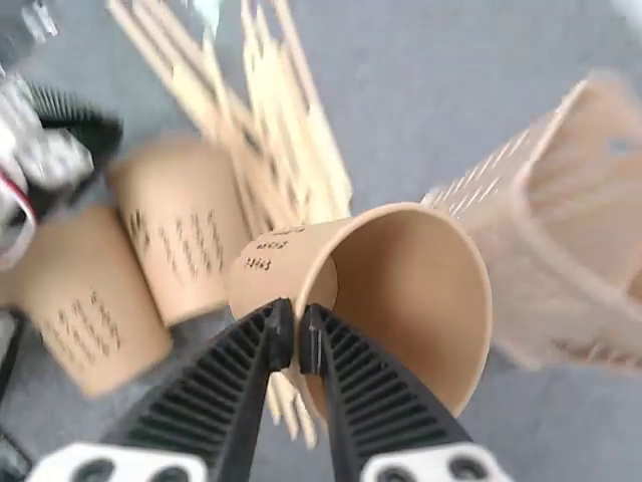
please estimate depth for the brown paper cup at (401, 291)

20 centimetres

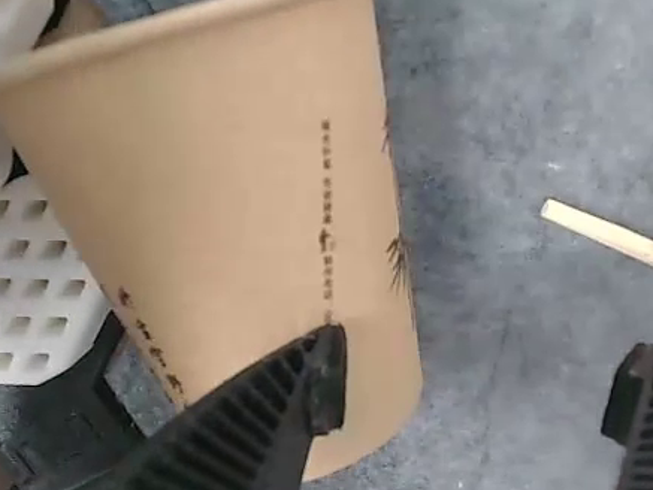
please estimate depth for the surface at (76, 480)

20 centimetres

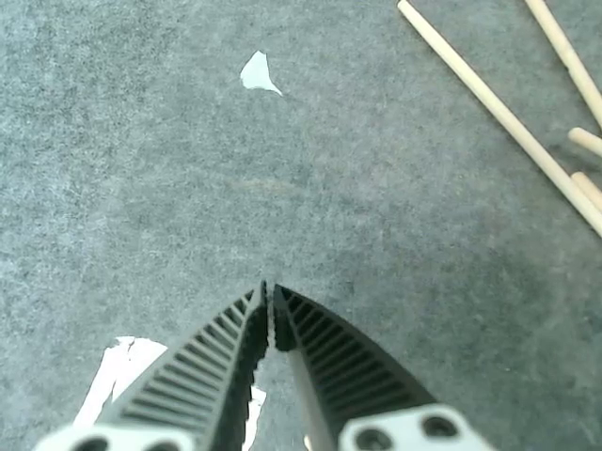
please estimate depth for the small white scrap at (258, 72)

20 centimetres

